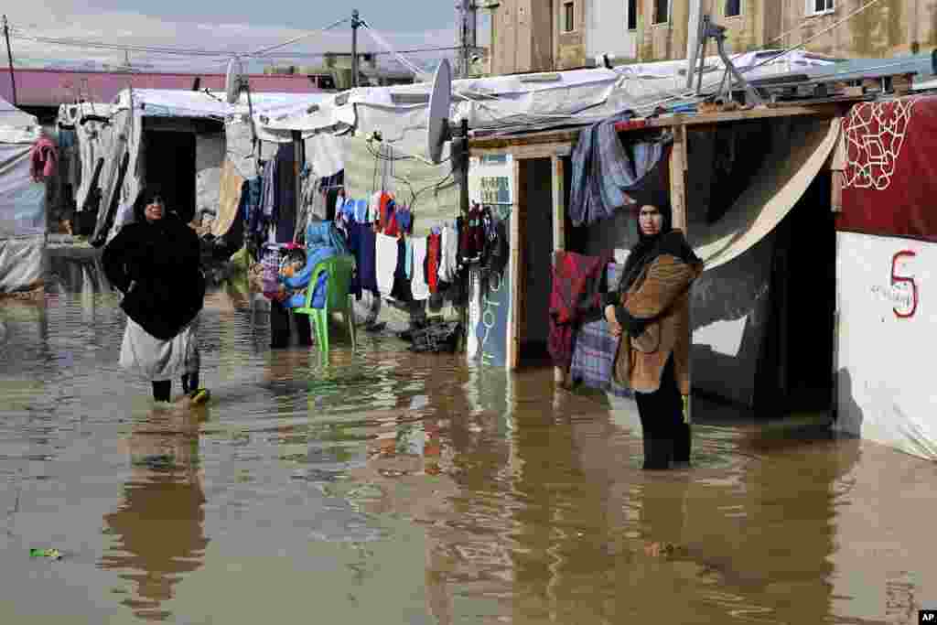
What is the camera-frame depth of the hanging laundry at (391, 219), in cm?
1300.8
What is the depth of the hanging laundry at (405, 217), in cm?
1287.5
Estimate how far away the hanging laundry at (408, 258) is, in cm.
1277.3
